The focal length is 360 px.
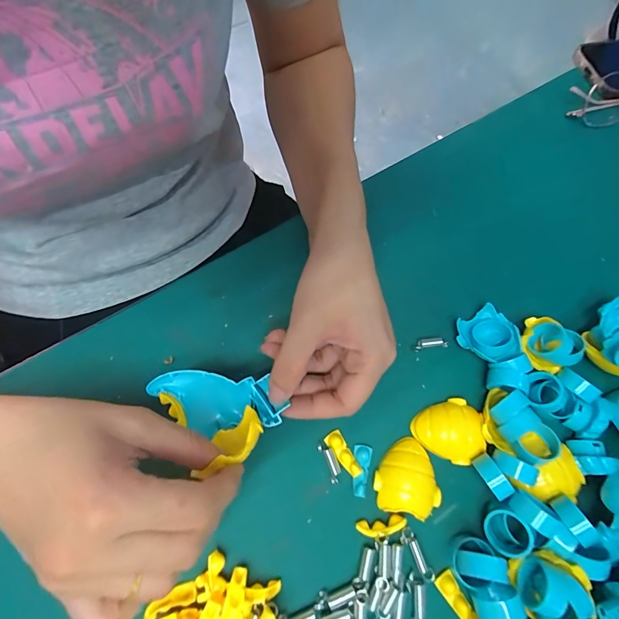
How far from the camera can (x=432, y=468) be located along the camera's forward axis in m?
0.225

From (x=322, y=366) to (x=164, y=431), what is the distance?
0.102 m

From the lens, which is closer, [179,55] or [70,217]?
[179,55]

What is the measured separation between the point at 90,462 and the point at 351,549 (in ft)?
0.497

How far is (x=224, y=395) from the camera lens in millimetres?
226

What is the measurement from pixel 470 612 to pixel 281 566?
106 mm

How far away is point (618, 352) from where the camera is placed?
22.3 centimetres

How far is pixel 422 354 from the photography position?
0.258m

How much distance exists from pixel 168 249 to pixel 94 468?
0.714 feet

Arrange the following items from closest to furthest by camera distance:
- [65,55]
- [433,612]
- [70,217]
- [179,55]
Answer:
[65,55] → [179,55] → [433,612] → [70,217]

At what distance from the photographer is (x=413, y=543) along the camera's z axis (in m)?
0.212

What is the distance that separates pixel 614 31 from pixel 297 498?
117.8 cm

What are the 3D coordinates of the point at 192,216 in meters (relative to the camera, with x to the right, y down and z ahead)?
(-0.104, -0.082, 0.323)

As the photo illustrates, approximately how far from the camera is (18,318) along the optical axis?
0.339 m

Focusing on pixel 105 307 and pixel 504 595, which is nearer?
pixel 504 595

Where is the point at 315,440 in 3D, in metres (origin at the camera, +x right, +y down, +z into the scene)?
(0.004, 0.084, 0.234)

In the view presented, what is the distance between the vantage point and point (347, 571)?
20.7 centimetres

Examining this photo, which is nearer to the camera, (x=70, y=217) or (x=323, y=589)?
(x=323, y=589)

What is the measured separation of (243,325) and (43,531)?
15.1 centimetres

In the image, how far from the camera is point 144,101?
0.600 ft

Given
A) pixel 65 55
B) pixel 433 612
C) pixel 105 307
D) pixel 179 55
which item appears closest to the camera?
pixel 65 55

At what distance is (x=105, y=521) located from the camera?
5.19 inches

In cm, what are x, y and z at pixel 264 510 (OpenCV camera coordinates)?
(-2.7, 12.1, 21.9)
